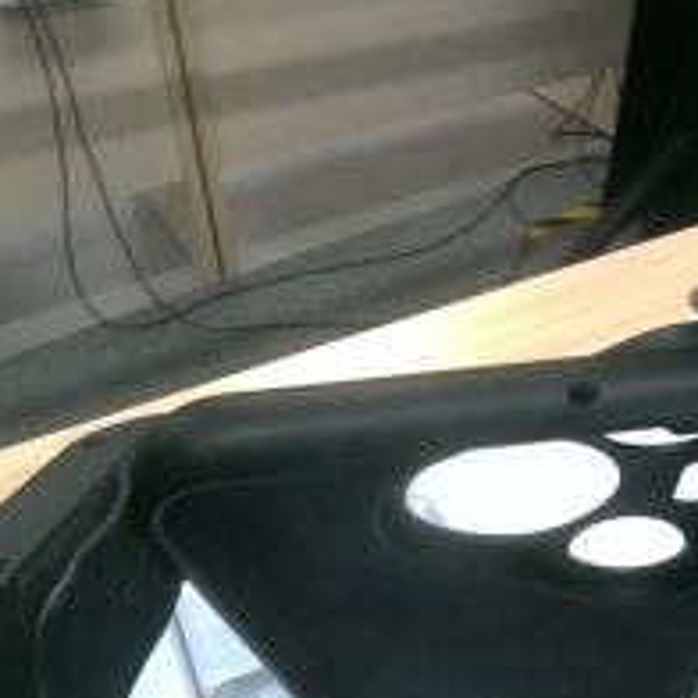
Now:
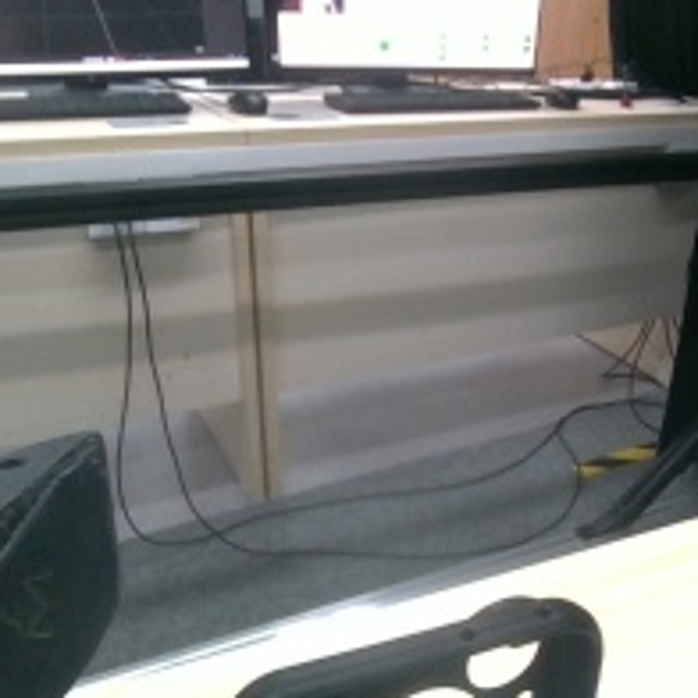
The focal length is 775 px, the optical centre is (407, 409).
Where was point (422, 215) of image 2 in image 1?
out of view
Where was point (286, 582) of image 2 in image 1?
[249, 355]
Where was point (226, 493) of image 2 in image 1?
[181, 275]
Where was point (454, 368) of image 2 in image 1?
[402, 134]
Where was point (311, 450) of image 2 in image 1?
[262, 227]
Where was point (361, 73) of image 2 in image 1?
out of view
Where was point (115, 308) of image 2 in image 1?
[36, 87]
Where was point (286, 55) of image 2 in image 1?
out of view
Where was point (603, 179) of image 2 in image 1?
out of view
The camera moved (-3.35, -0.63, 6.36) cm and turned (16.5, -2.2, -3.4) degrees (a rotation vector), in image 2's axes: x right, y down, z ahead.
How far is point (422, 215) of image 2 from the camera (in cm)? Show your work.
Match in image 1: out of view, so can't triangulate
Depth by eye ≈ 148.9 cm
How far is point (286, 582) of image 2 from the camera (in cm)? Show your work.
Match in image 1: (249, 355)
Lens distortion: small
Without the rotation = (249, 355) rotated by (-16.5, 2.2, 3.4) degrees = (274, 572)
Parallax in x = 274 − 286 = -12 px
Pixels from centre = 274 − 407 = -133 px
Depth = (focal length × move right − pixels from centre × move ahead) / parallax = (775 × (-3.35) − (-133) × 6.36) / (-12) = (-2596.25 − (-845.88)) / (-12) = -1750.37 / (-12) = 145.9 cm
